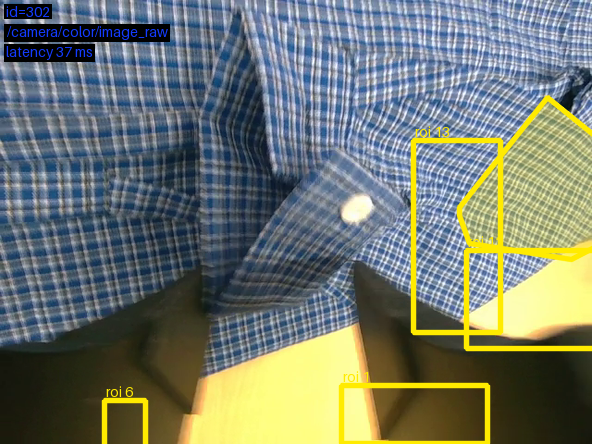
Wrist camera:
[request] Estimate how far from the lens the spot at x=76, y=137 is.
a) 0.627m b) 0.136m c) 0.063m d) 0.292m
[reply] b
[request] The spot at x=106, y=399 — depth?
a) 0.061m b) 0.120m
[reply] a
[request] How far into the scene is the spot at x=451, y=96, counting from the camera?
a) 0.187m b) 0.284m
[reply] a
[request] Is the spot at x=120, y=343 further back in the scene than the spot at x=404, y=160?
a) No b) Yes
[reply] a
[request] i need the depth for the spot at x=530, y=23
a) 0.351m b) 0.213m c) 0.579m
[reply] b
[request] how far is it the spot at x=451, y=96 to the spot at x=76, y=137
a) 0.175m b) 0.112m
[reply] a
